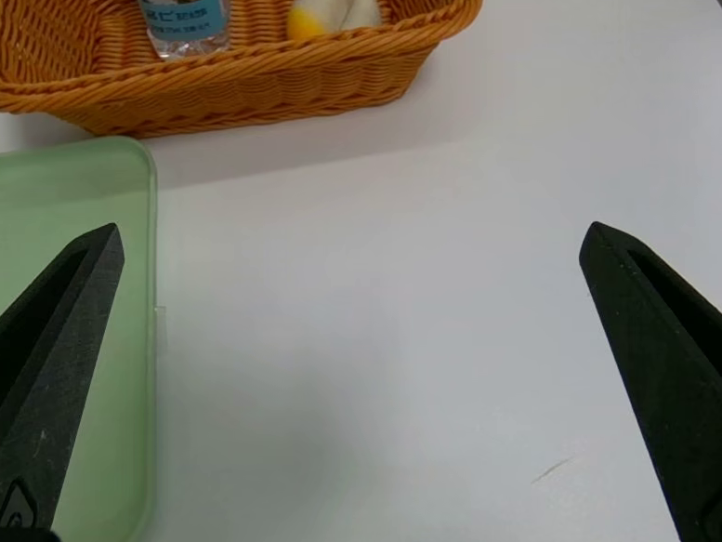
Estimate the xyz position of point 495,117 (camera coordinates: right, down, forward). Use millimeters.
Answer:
(88, -102, 413)

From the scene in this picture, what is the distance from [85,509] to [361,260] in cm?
20.4

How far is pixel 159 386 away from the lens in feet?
1.082

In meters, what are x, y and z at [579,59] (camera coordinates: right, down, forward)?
(0.150, -0.147, 0.435)

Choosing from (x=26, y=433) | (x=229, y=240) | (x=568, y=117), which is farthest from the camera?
(x=568, y=117)

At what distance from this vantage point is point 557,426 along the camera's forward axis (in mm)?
318

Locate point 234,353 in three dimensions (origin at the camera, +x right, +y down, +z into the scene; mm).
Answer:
(-72, 47, 338)

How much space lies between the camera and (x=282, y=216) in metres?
0.380

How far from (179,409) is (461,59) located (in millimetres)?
306

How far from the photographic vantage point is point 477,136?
0.406m

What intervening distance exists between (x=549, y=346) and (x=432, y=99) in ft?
0.614

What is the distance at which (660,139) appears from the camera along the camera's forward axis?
401 mm

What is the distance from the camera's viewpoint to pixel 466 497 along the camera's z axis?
30.2 centimetres

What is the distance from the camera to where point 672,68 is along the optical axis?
0.428 metres

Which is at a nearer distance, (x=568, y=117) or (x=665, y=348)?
(x=665, y=348)

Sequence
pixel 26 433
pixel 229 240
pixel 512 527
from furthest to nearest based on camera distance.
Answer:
pixel 229 240 → pixel 512 527 → pixel 26 433

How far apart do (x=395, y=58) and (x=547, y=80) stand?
13.2 centimetres

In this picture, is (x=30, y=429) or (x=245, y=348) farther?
(x=245, y=348)

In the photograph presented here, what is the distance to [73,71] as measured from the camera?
0.411 metres

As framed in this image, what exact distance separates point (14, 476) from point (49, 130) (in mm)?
415

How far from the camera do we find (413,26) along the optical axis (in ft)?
1.084

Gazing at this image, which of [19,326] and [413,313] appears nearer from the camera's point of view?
[19,326]
